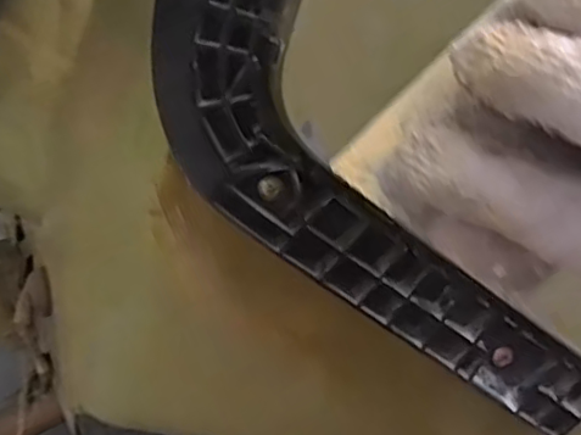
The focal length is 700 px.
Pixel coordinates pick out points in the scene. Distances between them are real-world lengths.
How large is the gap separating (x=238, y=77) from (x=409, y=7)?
6.7 centimetres

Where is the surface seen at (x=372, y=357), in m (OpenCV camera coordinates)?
(0.037, 0.063, 0.326)

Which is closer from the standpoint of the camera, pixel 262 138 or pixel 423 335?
pixel 262 138

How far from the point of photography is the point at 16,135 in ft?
1.266

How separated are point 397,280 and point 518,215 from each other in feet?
0.380

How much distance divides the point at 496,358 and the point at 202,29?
0.213 meters

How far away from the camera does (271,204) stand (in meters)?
0.293

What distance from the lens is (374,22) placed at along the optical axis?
0.249 m

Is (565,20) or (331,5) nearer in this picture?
(565,20)

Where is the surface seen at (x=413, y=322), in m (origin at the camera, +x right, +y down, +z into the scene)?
(0.057, 0.048, 0.327)

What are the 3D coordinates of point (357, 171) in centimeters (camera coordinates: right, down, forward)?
(2.3, -1.6, 23.9)

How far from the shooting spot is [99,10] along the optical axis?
0.334m

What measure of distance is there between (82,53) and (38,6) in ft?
0.112

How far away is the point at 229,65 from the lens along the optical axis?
255 millimetres

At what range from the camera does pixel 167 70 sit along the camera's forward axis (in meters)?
0.256

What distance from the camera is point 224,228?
0.291 metres

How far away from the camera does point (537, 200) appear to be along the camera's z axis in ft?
0.646

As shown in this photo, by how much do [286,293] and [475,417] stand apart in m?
0.120

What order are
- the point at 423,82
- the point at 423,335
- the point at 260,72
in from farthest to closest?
the point at 423,335, the point at 260,72, the point at 423,82

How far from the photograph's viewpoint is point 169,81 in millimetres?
258

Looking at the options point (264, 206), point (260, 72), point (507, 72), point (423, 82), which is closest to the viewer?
point (507, 72)
